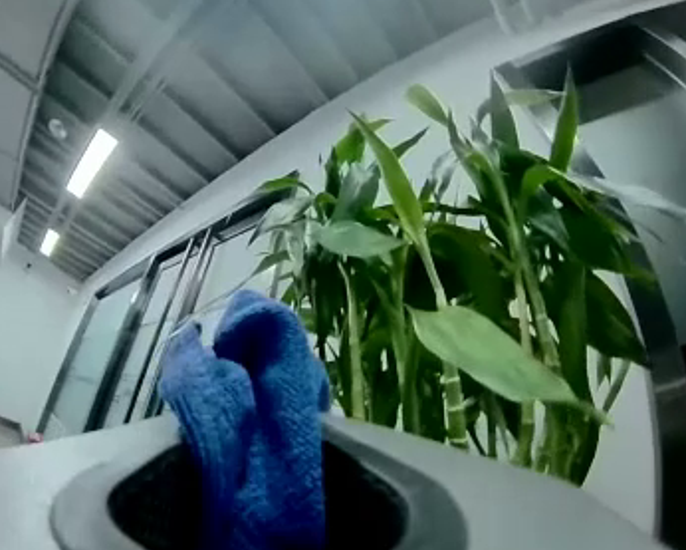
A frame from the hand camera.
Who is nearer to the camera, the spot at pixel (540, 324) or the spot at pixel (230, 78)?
the spot at pixel (540, 324)
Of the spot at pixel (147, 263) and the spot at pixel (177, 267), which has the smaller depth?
the spot at pixel (177, 267)
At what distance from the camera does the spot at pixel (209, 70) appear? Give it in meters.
1.74 m
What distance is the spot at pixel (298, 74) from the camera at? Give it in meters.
1.84 m
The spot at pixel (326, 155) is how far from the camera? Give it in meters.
1.60 m
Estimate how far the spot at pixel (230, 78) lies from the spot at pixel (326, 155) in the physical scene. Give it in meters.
1.06 m
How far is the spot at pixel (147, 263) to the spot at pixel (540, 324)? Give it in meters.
3.10 m
